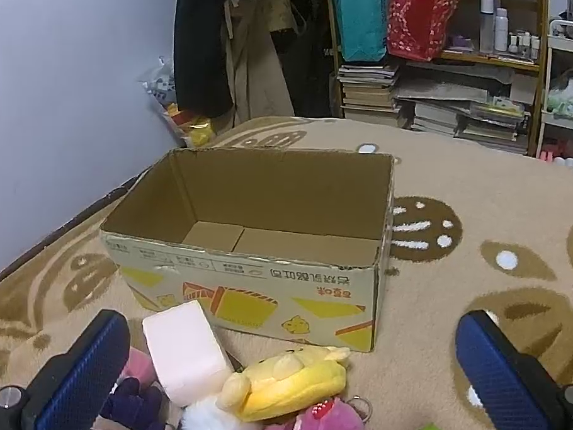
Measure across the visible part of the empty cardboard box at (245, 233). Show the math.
Physical size ≈ 18.4 cm
Edge pixels: (238, 331), (252, 148)
Size in pixels = √((252 - 238)² + (331 - 148)²) = 184 px
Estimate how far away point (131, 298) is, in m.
0.399
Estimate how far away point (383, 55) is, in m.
1.153
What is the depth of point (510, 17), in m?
1.063
